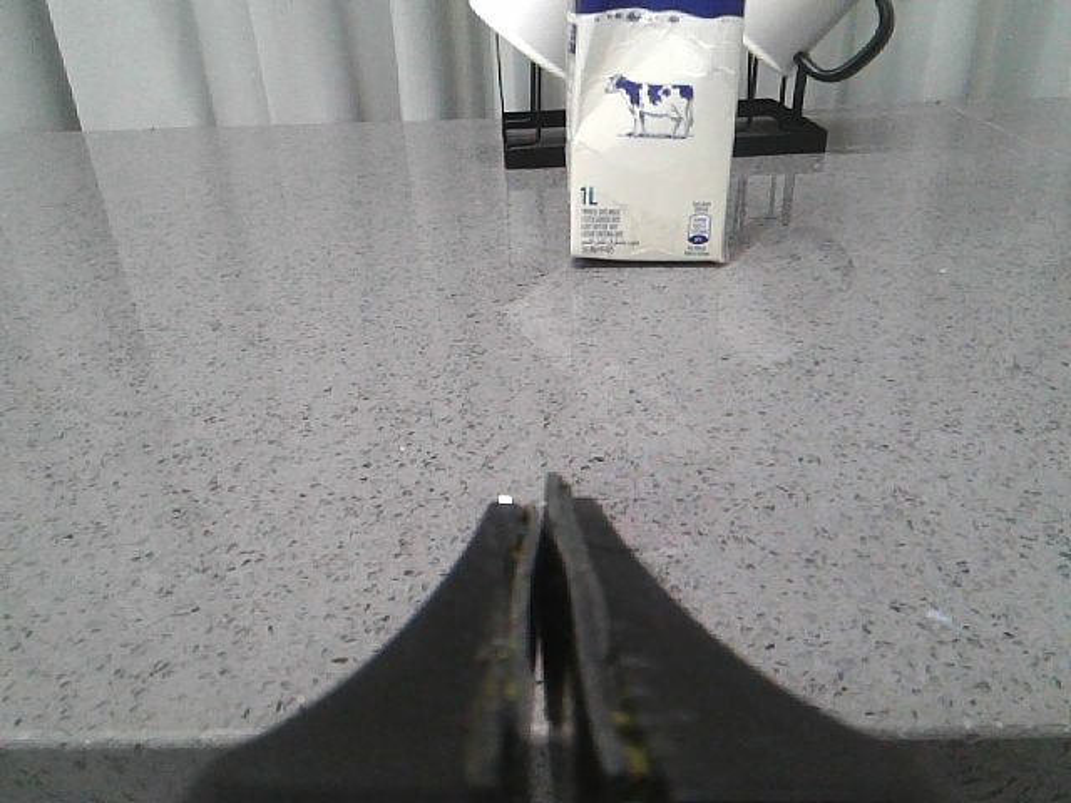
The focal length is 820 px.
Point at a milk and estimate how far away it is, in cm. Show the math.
Location: (653, 62)
Edge pixels: (569, 130), (733, 130)
Size in the image = 733 - 569 = 164 px
Real size ≈ 7.1 cm
Distance from the camera = focal length * real size / size in the image = 820 * 7.1 / 164 = 35.5 cm
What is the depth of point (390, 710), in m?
0.063
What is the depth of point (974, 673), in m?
0.178
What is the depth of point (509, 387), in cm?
29.7
